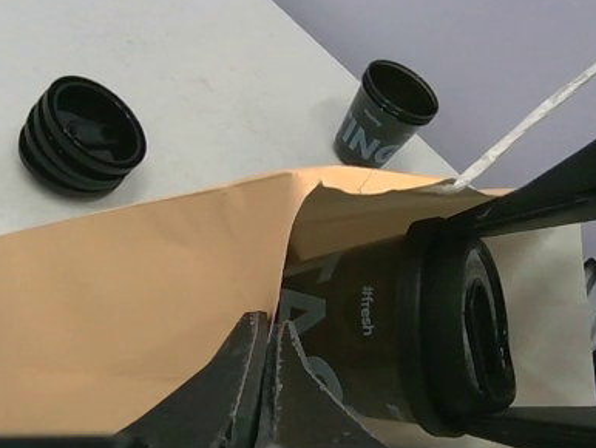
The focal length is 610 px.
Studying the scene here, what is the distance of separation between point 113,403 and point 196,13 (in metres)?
0.660

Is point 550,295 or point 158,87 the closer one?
point 550,295

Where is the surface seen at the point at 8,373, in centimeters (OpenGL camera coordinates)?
(-12.6, -6.5, -25.8)

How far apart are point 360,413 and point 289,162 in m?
0.444

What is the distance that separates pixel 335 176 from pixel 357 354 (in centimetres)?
9.3

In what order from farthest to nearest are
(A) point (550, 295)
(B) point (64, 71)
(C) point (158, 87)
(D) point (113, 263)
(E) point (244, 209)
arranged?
1. (C) point (158, 87)
2. (B) point (64, 71)
3. (A) point (550, 295)
4. (D) point (113, 263)
5. (E) point (244, 209)

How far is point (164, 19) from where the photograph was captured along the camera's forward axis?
0.736 m

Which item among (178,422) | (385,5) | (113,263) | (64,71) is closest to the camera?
(178,422)

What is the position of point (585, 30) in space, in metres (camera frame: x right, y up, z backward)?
(0.334, 0.224, -0.718)

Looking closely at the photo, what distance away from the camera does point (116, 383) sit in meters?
0.205

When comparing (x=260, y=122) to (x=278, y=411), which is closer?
(x=278, y=411)

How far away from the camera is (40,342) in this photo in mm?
238

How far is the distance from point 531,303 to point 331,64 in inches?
23.91

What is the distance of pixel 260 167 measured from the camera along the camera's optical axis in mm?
642

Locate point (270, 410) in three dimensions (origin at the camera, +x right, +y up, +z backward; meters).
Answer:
(-0.004, -0.027, -0.087)

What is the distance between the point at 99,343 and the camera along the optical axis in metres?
0.211

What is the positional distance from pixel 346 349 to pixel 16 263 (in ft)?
0.457

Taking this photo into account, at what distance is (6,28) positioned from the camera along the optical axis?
60.5cm

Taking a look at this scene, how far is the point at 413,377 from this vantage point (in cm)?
21.7

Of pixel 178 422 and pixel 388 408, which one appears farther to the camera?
pixel 388 408

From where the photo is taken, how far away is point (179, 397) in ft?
0.301

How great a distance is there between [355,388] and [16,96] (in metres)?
0.459

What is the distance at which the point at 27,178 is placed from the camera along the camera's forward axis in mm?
501
